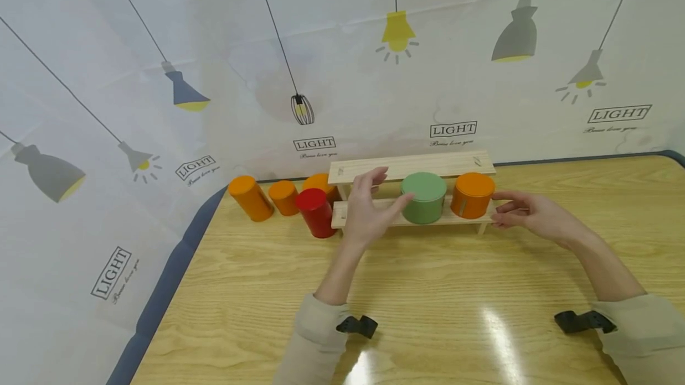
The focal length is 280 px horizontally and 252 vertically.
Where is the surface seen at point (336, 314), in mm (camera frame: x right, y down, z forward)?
(-8, 177, 361)

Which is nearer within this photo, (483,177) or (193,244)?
(483,177)

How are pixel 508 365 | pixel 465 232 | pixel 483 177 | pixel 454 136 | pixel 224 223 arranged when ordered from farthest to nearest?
1. pixel 224 223
2. pixel 454 136
3. pixel 465 232
4. pixel 483 177
5. pixel 508 365

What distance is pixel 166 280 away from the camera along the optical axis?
0.557m

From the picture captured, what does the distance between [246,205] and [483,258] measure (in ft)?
1.564

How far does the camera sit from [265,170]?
2.263 ft

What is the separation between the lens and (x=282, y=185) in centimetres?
60.0

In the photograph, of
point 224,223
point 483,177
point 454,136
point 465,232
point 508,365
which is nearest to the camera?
point 508,365

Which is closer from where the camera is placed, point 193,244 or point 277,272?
point 277,272

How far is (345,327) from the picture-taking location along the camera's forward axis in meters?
0.368

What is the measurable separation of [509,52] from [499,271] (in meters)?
0.403

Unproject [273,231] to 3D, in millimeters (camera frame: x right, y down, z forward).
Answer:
(-151, 96, 613)

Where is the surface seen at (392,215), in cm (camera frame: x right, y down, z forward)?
(7.2, 3.6, 40.0)

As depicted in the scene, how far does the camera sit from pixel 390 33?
1.446 feet

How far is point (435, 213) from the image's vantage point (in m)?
0.476

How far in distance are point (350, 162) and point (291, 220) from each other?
19.9cm

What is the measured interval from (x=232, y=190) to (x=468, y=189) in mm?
448

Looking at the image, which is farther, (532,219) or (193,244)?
(193,244)

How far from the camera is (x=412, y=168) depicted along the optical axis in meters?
0.518

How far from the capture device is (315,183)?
57.0 centimetres

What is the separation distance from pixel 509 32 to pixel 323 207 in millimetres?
439

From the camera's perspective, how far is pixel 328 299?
0.379 meters

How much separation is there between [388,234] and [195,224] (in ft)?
1.455
